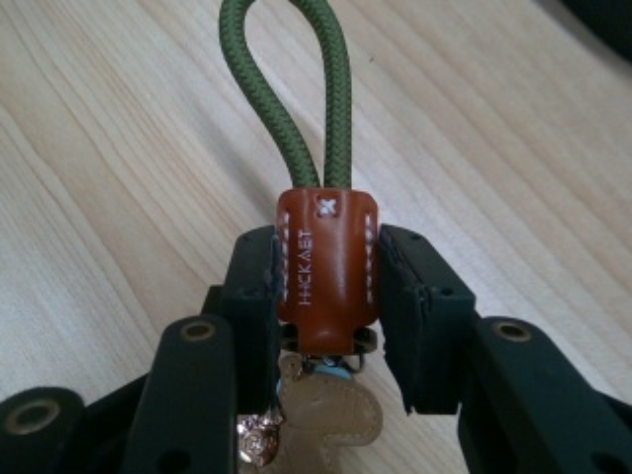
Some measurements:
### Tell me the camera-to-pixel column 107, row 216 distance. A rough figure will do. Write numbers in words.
fifteen centimetres

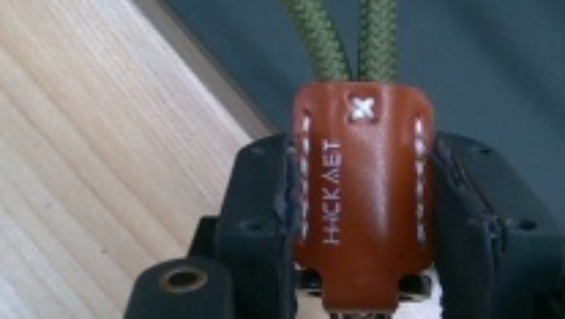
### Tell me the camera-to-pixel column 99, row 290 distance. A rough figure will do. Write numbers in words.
twenty-two centimetres

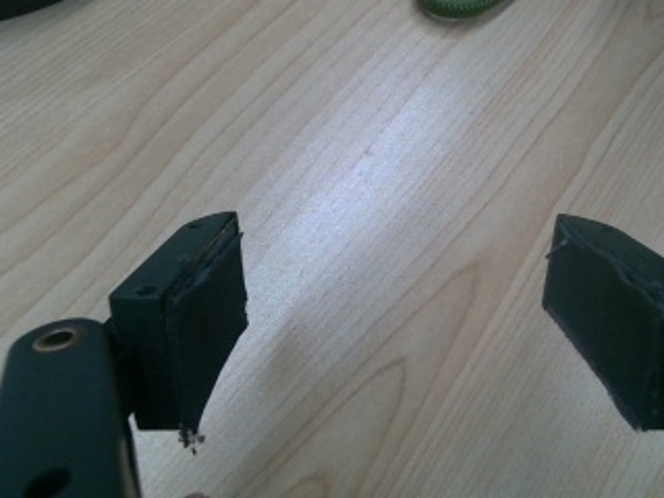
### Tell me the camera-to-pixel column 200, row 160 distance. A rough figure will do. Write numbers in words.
sixteen centimetres

